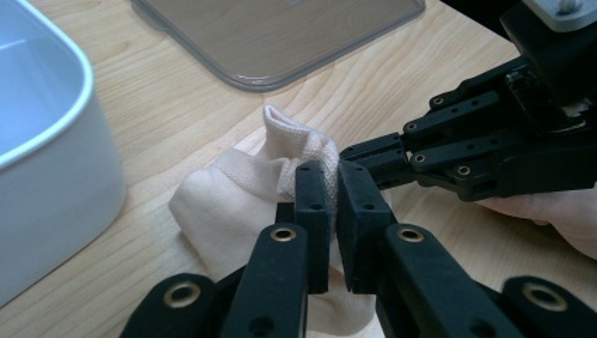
The cloth at (241, 197) is at a depth of 13.4cm.
distance from the spot at (102, 76) to the cloth at (241, 197) is roughly 15.4cm
The depth of the spot at (456, 207) is 21.3cm.
The camera sees the spot at (102, 76) at a depth of 20.9cm.
Seen from the camera, the spot at (28, 34) lies at a depth of 13.0cm.
From the lens, the spot at (126, 138) is about 18.5cm away.
